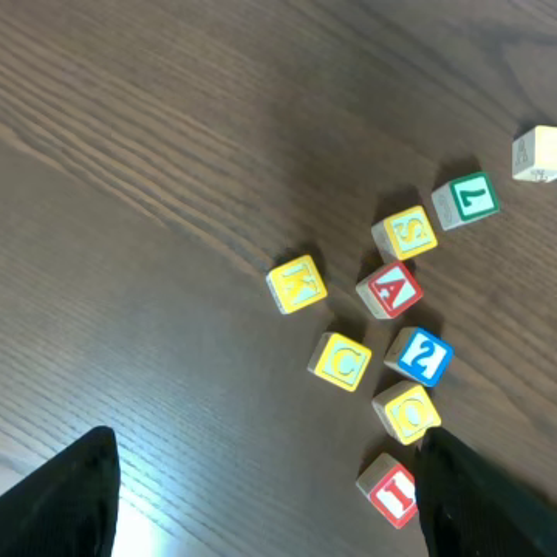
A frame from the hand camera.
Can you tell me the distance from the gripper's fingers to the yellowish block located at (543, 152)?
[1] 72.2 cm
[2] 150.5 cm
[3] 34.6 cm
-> 3
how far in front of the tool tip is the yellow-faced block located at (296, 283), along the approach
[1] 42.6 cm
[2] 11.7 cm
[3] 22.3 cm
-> 3
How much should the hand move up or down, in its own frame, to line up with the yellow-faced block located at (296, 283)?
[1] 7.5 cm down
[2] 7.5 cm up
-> 1
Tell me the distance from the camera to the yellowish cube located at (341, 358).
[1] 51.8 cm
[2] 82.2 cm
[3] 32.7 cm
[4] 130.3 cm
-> 3
